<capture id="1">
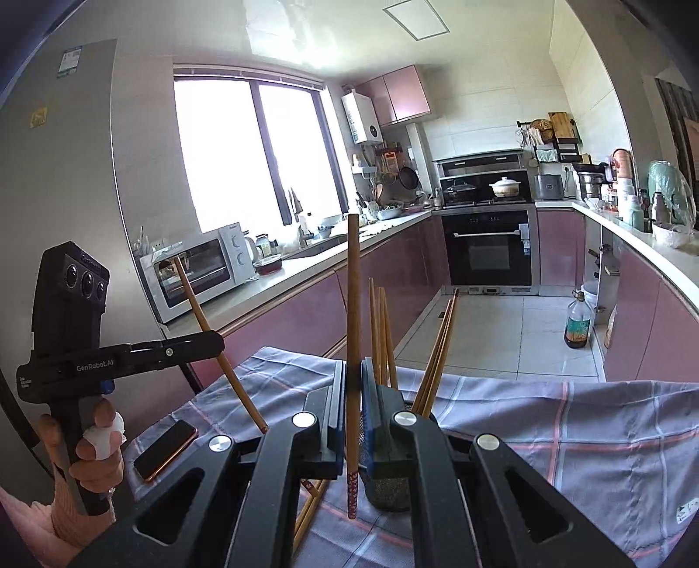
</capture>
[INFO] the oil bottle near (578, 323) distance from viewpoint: 1.17m
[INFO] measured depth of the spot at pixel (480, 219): 1.96m
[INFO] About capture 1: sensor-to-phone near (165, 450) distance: 0.34m
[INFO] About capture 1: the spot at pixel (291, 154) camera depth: 1.85m
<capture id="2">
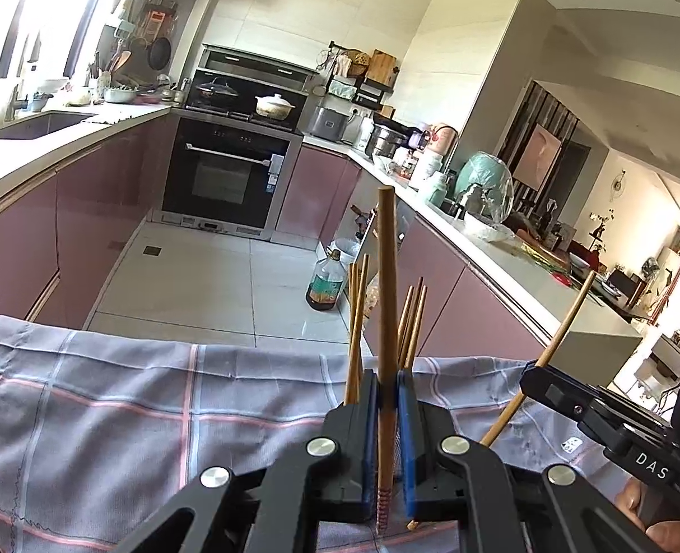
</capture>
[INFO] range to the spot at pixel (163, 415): 0.30m
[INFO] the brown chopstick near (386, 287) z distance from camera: 0.11m
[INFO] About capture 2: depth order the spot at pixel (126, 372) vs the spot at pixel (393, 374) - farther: The spot at pixel (126, 372)
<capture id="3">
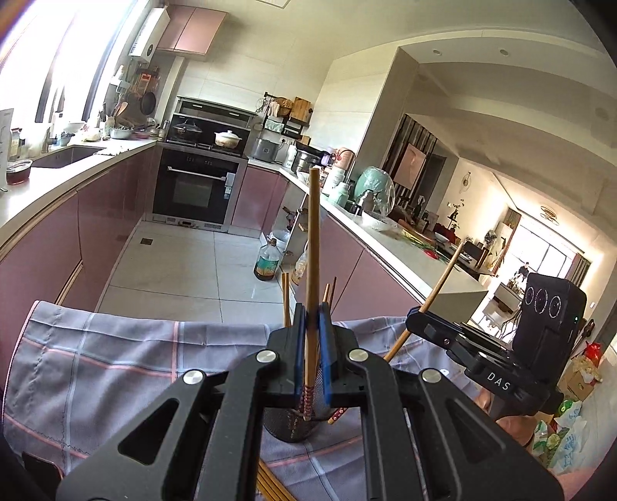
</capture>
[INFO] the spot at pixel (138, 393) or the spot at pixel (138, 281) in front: The spot at pixel (138, 393)
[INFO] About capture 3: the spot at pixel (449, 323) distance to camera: 0.18m
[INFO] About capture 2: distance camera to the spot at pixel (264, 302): 1.84m
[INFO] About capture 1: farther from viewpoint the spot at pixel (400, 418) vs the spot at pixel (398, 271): The spot at pixel (398, 271)
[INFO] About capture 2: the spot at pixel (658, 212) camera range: 3.89m
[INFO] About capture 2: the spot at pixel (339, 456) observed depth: 0.08m
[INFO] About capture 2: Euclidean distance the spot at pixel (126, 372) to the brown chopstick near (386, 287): 0.34m
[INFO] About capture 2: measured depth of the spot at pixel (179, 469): 0.26m
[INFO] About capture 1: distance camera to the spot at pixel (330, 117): 2.05m
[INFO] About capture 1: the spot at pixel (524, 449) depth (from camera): 0.23m
